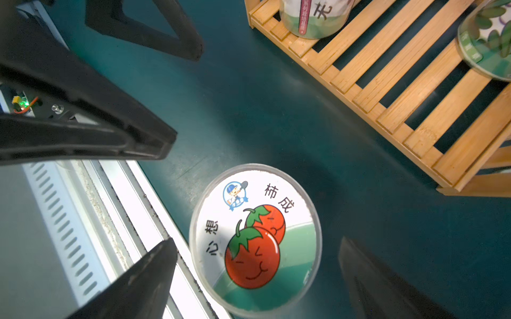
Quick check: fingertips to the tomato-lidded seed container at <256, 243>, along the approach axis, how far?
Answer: About 1.0 cm, forward only.
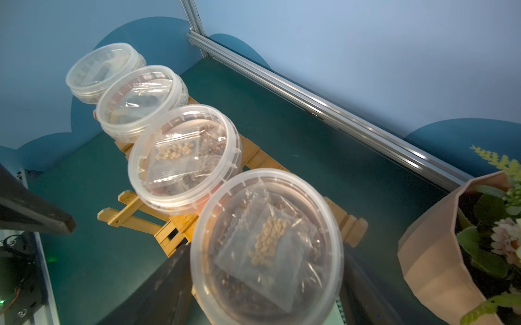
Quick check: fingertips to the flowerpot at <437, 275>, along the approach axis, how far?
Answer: About 8.7 cm, forward only.
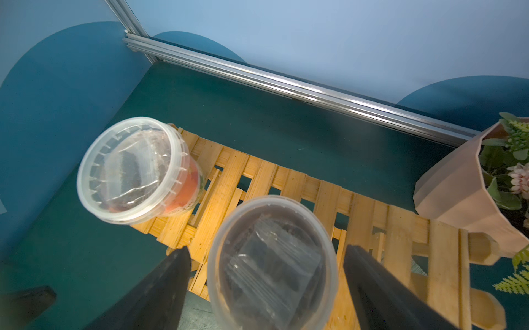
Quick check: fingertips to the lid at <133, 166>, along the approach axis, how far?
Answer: About 4.4 cm, forward only.
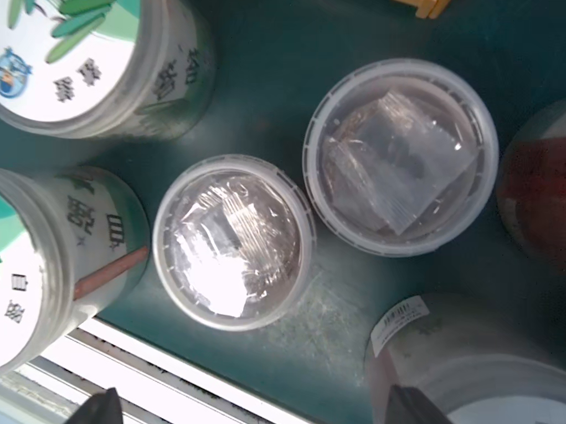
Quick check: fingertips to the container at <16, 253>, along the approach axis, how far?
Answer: About 6.3 cm, forward only.
